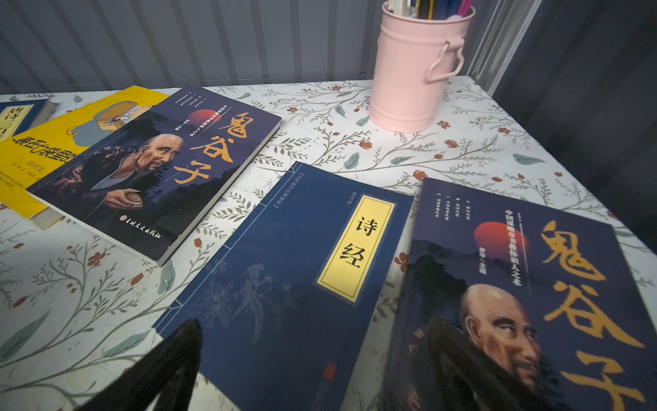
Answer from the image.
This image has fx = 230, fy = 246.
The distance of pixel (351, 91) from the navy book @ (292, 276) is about 32.8 cm.
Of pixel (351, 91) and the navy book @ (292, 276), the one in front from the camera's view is the navy book @ (292, 276).
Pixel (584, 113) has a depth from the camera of 27.4 cm.
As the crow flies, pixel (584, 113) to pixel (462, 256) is 26.0 cm.
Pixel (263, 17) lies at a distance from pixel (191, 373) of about 40.5 cm.
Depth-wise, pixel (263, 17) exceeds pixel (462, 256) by 15.5 cm.
